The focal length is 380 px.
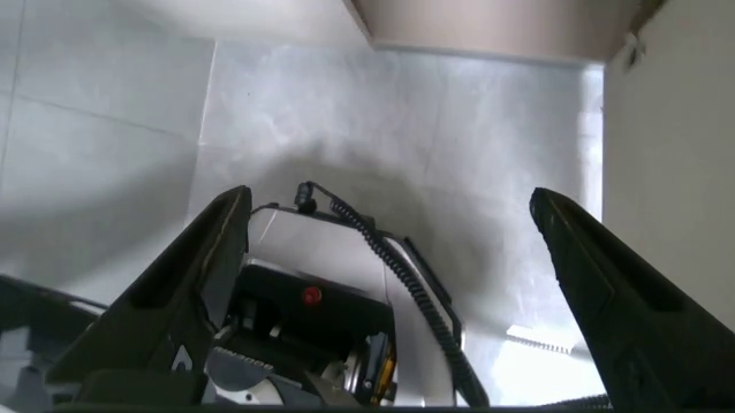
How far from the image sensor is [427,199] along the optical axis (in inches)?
30.82

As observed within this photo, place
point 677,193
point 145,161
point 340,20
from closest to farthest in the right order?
1. point 677,193
2. point 340,20
3. point 145,161

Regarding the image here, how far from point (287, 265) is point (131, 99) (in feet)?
1.515

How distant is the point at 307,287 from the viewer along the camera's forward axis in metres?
0.584

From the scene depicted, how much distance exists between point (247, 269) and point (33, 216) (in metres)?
0.355

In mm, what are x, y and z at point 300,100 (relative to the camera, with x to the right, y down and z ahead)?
(-150, -237, 843)

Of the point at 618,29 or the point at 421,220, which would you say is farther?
the point at 421,220

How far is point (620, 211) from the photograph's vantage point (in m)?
0.529

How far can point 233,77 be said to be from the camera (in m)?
0.879

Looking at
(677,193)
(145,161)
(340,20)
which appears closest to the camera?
(677,193)

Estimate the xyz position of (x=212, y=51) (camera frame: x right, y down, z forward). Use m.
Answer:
(-0.359, -0.361, 0.870)

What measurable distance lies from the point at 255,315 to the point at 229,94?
1.754 ft

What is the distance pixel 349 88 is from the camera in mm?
811

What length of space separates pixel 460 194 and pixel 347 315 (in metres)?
0.348

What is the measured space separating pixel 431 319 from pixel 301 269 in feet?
0.685

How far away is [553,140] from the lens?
2.358 ft

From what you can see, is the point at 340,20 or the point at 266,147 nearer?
the point at 340,20

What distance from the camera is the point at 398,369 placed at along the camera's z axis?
21.43 inches

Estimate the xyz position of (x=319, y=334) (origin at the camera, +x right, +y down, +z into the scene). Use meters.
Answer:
(-0.074, 0.199, 0.588)

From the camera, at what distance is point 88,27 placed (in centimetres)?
61.7

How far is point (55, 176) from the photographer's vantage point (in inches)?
24.51

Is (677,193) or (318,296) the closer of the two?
(677,193)

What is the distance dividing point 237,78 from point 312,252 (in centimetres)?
52.1
